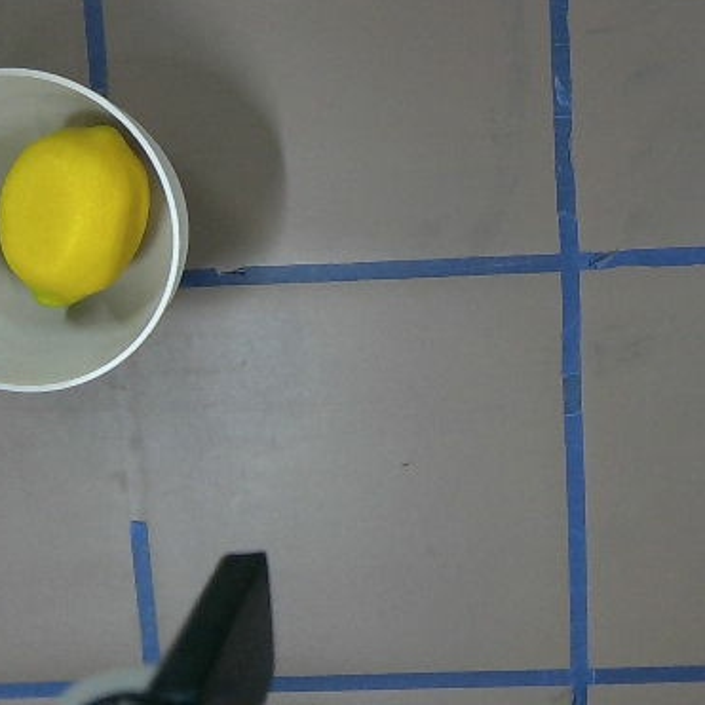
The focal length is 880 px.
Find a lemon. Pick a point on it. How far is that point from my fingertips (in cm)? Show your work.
Where the fingertips would meet: at (532, 567), depth ≈ 16.0 cm
Lemon: at (76, 196), depth ≈ 42.4 cm
Ahead = object depth - fingertip depth = 42.4 - 16.0 = 26.4 cm
Right of the fingertips ≈ -19.9 cm
Down from the fingertips ≈ -8.3 cm
Straight-line distance = √(ahead² + right² + down²) = √(26.4² + (-19.9)² + (-8.3)²) = 34.1 cm
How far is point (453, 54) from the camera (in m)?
0.46
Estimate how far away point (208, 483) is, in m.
0.50
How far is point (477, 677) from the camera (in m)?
0.51
